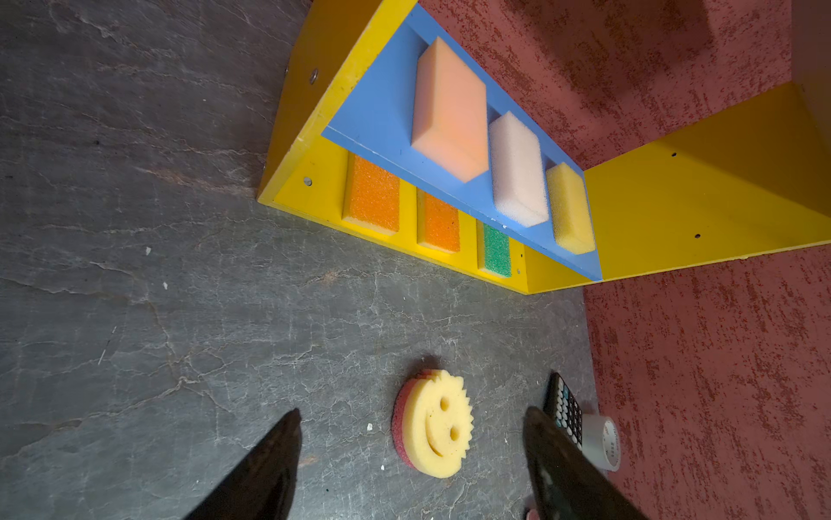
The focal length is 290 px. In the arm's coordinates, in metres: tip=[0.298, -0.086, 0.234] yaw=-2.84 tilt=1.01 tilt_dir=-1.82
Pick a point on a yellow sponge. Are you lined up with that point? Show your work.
Yellow sponge: at (567, 186)
Spot straight below the gripper: (245, 391)
Offset right in the picture ≈ 0.326 m
Offset up in the picture ≈ 0.238 m
Picture right, in the arm's axes = (cos(yaw), sin(yaw)) = (cos(-2.84), sin(-2.84)) = (-0.955, -0.297)
Picture up, in the arm's axes = (-sin(yaw), cos(yaw)) = (0.297, -0.955)
Move = offset right × picture right + offset up × picture up = 0.326 × (-0.955, -0.297) + 0.238 × (0.297, -0.955) = (-0.241, -0.324) m
Goal = tip + move = (0.298, -0.086) + (-0.241, -0.324) = (0.057, -0.410) m
Distance to move = √((-0.241)² + (-0.324)²) = 0.404 m
Lined up (within 0.02 m)? 0.404 ≥ 0.02, so no
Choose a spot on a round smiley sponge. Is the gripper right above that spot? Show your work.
Round smiley sponge: at (431, 414)
Spot straight below the gripper: (245, 391)
Offset right in the picture ≈ 0.190 m
Offset up in the picture ≈ -0.031 m
Picture right, in the arm's axes = (cos(yaw), sin(yaw)) = (cos(-2.84), sin(-2.84)) = (-0.955, -0.297)
Picture up, in the arm's axes = (-sin(yaw), cos(yaw)) = (0.297, -0.955)
Move = offset right × picture right + offset up × picture up = 0.190 × (-0.955, -0.297) + (-0.031) × (0.297, -0.955) = (-0.191, -0.027) m
Goal = tip + move = (0.298, -0.086) + (-0.191, -0.027) = (0.107, -0.113) m
Distance to move = √((-0.191)² + (-0.027)²) = 0.193 m
Lined up (within 0.02 m)? 0.193 ≥ 0.02, so no
